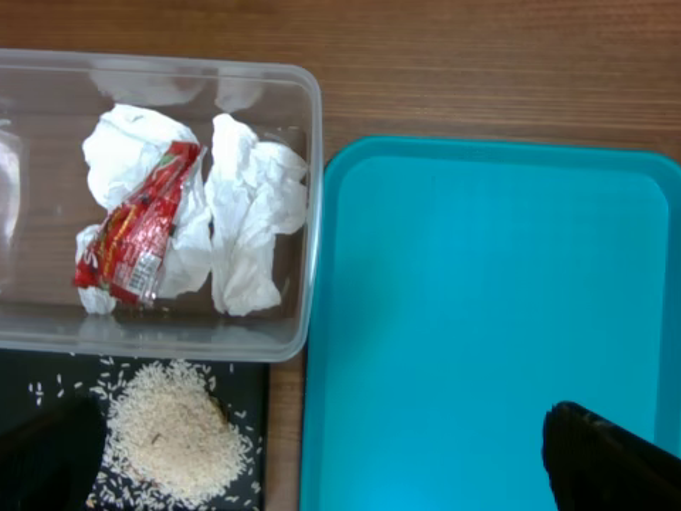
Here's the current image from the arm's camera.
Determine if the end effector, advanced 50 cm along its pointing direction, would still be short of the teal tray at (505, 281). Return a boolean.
False

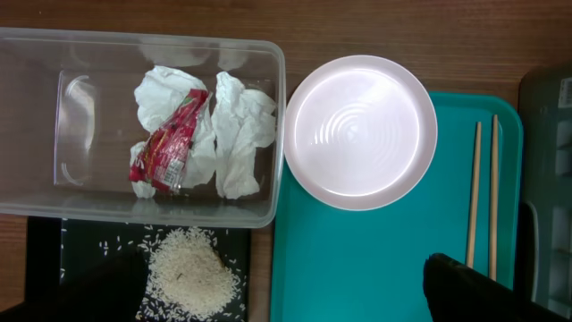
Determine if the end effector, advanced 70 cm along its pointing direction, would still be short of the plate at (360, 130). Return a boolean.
False

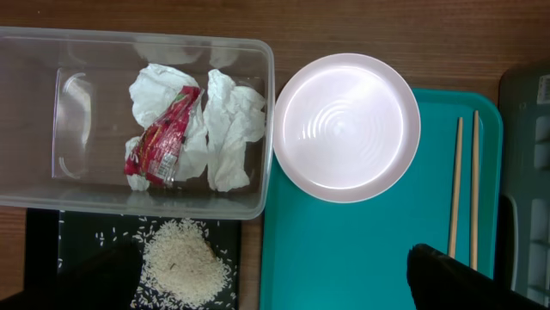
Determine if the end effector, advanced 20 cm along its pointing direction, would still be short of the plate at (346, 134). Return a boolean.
True

